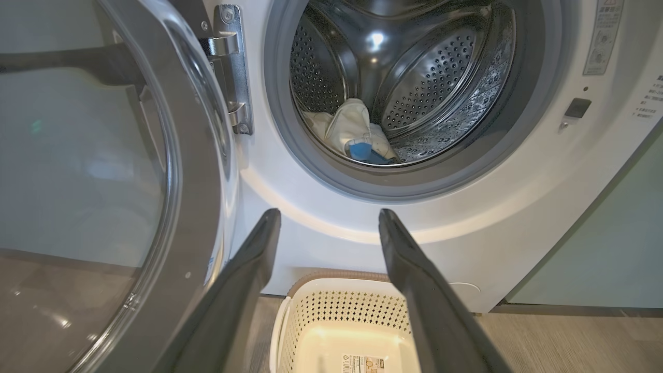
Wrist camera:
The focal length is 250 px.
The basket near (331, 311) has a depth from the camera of 503 mm.
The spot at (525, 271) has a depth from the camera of 433 mm.
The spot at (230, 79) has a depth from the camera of 278 mm.
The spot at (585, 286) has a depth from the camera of 457 mm.
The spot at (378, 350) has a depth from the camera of 483 mm.
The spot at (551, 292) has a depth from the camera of 472 mm.
